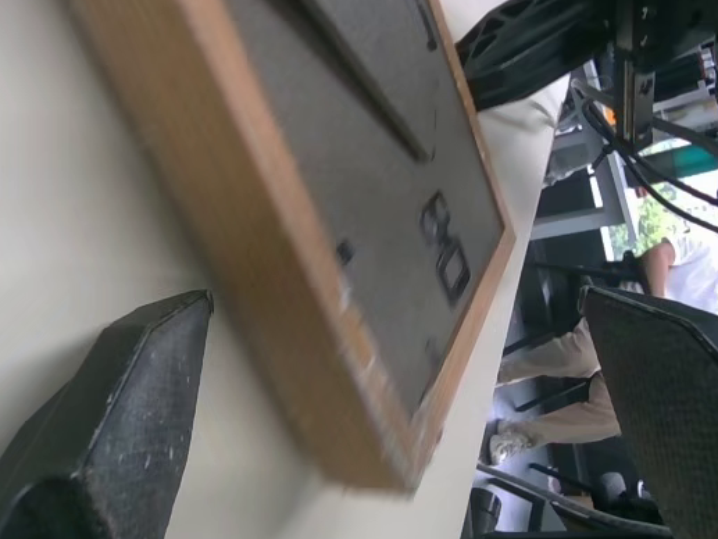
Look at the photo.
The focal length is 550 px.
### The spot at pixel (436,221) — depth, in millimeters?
About 153 millimeters

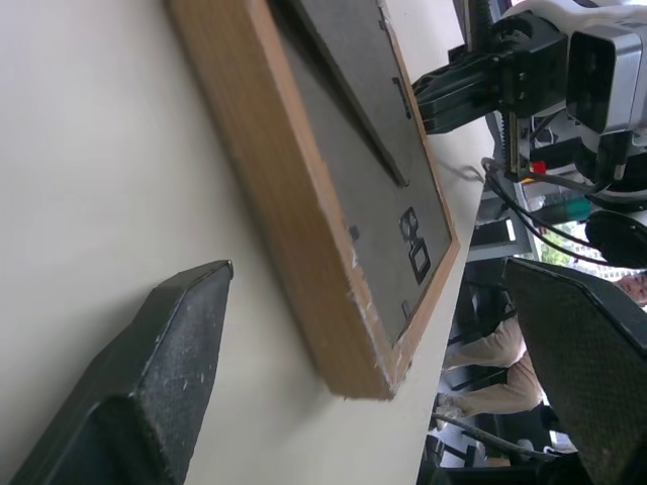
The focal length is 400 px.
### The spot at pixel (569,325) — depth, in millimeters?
About 74 millimeters

